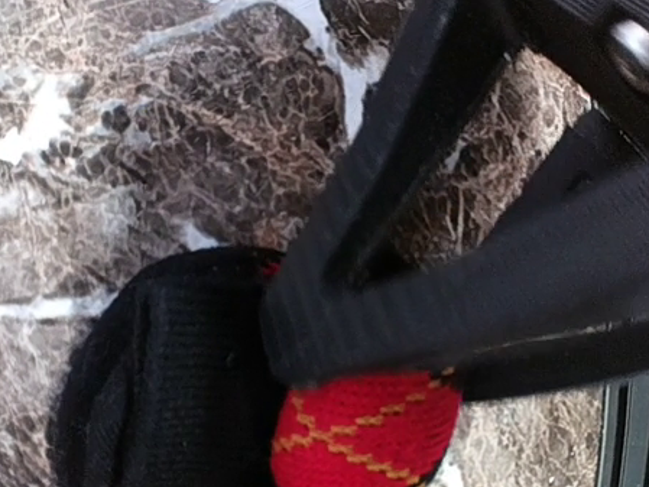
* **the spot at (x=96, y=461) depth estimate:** 7.1 centimeters
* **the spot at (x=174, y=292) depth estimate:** 7.4 centimeters
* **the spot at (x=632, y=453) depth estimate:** 16.3 centimeters
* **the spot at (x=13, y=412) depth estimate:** 8.0 centimeters
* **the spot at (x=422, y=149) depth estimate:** 6.8 centimeters
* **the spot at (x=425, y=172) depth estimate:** 7.1 centimeters
